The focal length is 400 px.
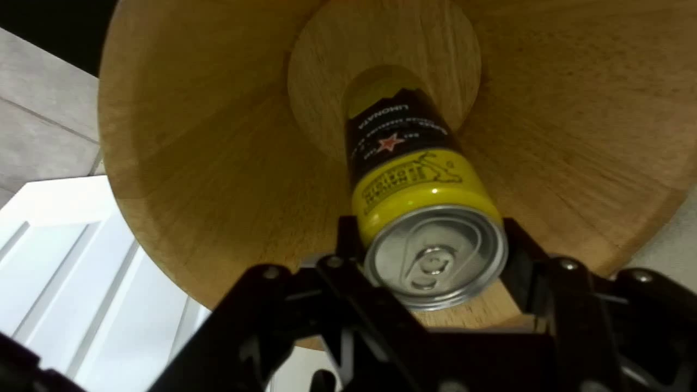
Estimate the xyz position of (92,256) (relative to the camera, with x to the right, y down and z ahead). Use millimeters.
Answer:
(-632, 145, 980)

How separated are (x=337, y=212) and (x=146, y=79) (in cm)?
18.9

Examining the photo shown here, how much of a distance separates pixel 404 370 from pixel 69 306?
3.323ft

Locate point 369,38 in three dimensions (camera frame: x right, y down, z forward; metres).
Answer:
(0.014, -0.118, 0.297)

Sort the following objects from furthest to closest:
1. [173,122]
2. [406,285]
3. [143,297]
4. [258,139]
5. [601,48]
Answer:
[143,297] → [258,139] → [601,48] → [173,122] → [406,285]

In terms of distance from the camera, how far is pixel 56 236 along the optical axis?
105.1cm

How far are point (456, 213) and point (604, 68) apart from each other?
6.52 inches

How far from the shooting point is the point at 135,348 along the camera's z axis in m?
0.778

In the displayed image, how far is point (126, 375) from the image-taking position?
29.02 inches

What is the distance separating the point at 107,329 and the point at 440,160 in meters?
0.888

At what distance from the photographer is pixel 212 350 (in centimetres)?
8.6

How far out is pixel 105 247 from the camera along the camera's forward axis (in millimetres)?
1003

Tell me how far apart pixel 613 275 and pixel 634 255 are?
0.021 meters

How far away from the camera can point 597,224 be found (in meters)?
0.269

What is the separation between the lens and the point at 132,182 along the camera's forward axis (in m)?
0.189

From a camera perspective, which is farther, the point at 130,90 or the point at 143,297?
the point at 143,297

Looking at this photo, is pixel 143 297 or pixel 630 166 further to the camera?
pixel 143 297

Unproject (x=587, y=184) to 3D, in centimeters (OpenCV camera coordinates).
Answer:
(16.0, -0.9, 27.0)

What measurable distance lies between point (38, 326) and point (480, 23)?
97.6 cm

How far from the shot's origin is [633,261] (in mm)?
286

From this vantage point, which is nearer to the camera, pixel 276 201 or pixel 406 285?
pixel 406 285

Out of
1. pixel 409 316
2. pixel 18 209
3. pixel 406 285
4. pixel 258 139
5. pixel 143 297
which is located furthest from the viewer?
pixel 18 209

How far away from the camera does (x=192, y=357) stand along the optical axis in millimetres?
84
